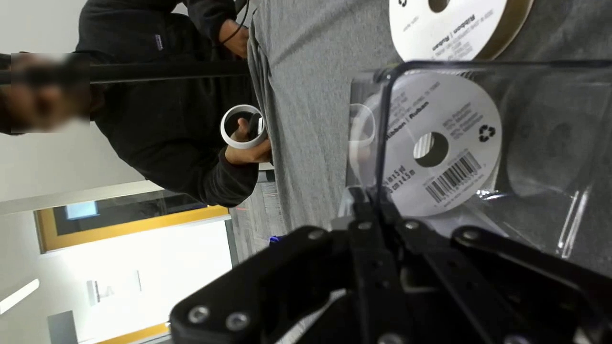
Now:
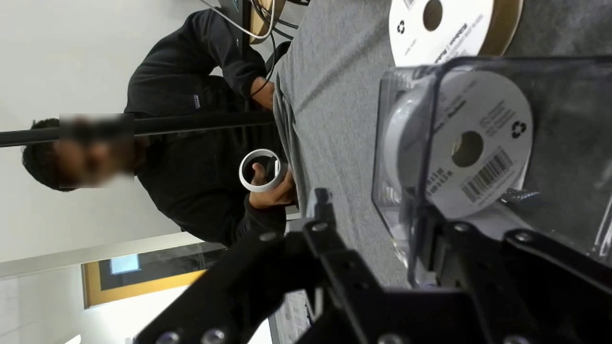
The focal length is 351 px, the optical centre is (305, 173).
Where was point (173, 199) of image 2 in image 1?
[136, 148]
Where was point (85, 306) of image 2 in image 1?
[41, 251]
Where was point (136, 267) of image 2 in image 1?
[93, 213]
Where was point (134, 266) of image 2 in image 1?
[92, 211]
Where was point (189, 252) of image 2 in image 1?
[149, 198]
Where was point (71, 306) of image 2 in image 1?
[26, 251]
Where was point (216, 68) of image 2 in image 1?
[179, 5]
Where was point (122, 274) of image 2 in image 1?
[79, 220]
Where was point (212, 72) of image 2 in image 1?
[175, 10]
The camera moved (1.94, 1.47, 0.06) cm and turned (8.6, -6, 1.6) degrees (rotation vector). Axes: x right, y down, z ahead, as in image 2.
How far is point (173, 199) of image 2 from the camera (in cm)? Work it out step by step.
Match in image 1: (136, 148)
Lens distortion: small
With the camera's turn undone = (136, 148) rotated by (-8.6, 6, -1.6) degrees = (179, 205)
Disparity in x = 179 − 173 = 6 px, too small to triangulate
Depth ≈ 106.2 cm
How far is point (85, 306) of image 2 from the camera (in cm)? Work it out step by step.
Match in image 1: (41, 251)
Lens distortion: small
With the camera's turn undone = (41, 251) rotated by (-8.6, 6, -1.6) degrees = (87, 308)
Disparity in x = 87 − 85 = 2 px, too small to triangulate
Depth ≈ 318.4 cm
